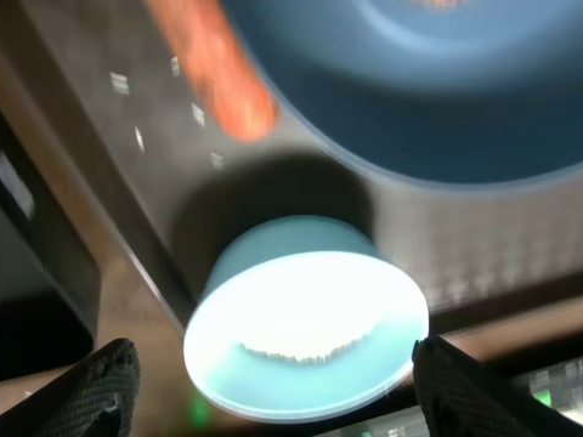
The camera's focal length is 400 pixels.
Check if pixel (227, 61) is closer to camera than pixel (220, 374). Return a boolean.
true
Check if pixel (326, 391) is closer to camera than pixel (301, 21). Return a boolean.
false
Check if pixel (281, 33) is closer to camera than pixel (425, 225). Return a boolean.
true
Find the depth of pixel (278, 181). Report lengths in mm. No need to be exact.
approximately 191 millimeters
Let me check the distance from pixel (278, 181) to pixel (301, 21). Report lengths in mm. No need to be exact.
approximately 71 millimeters
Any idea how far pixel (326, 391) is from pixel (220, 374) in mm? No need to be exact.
approximately 66 millimeters
